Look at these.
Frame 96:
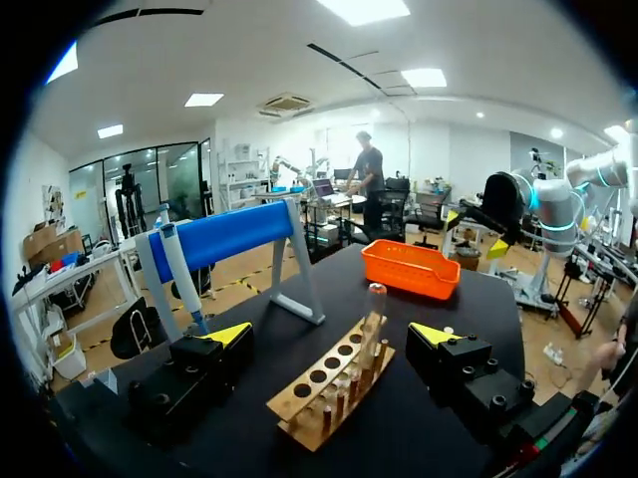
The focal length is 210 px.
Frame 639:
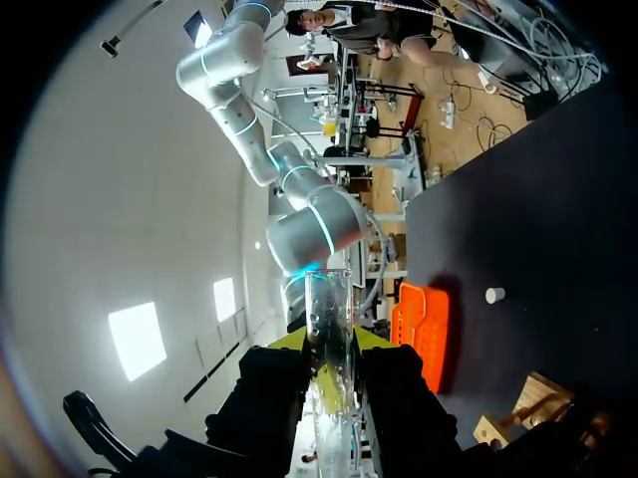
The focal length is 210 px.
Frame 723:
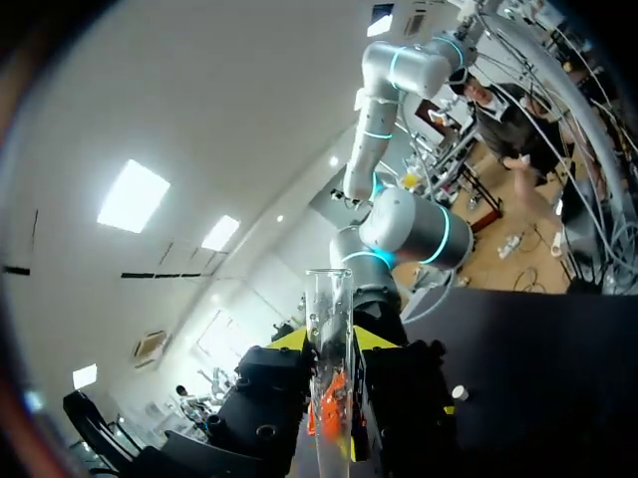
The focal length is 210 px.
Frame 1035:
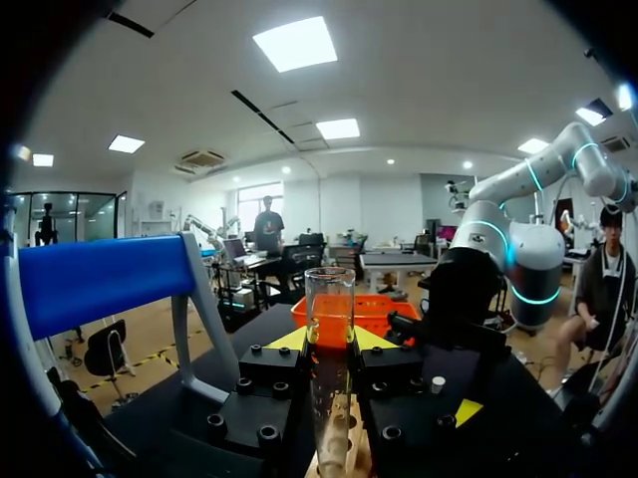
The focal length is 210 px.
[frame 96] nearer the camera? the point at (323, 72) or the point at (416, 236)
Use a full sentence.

Comparing the point at (323, 72) and the point at (416, 236), the smaller distance from the camera belongs to the point at (323, 72).

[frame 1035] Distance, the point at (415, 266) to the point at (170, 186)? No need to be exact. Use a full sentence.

The real-world distance between the point at (415, 266) and the point at (170, 186) is approximately 5.0 m.

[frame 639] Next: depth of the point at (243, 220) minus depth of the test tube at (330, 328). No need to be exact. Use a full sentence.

Behind the test tube at (330, 328), at a greater camera distance, sits the point at (243, 220), by 3.6 m.

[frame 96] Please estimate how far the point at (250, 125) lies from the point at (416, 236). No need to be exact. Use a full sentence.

Measured point to point, the point at (250, 125) and the point at (416, 236) are 4.4 m apart.

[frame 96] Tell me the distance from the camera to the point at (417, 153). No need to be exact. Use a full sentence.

From where the picture was taken, the point at (417, 153) is about 4.5 m away.

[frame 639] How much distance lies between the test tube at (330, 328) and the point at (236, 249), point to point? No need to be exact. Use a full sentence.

The estimated distance from the point at (236, 249) to the test tube at (330, 328) is 3.8 m.

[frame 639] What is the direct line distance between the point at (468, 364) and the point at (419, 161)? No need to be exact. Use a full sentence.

The Euclidean distance from the point at (468, 364) to the point at (419, 161) measures 2.0 m.

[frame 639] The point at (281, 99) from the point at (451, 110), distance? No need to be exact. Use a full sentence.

The direct distance between the point at (281, 99) and the point at (451, 110) works out to 5.6 m.

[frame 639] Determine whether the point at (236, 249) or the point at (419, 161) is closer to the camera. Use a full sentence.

For the point at (236, 249) versus the point at (419, 161), closer to the camera is the point at (419, 161).

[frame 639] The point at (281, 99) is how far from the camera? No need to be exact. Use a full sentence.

The camera sees the point at (281, 99) at a depth of 5.0 m.

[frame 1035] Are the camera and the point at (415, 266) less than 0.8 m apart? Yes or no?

No

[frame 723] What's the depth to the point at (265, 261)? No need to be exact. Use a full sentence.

The point at (265, 261) has a depth from the camera of 5.1 m.

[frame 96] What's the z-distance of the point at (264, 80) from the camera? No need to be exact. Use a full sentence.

From the lens, the point at (264, 80) is about 2.3 m away.

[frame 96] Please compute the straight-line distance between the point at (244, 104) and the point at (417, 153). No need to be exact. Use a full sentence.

The Euclidean distance from the point at (244, 104) to the point at (417, 153) measures 4.1 m.

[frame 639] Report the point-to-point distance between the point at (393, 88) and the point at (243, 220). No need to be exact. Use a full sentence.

The 3D distance between the point at (393, 88) and the point at (243, 220) comes to 3.3 m.

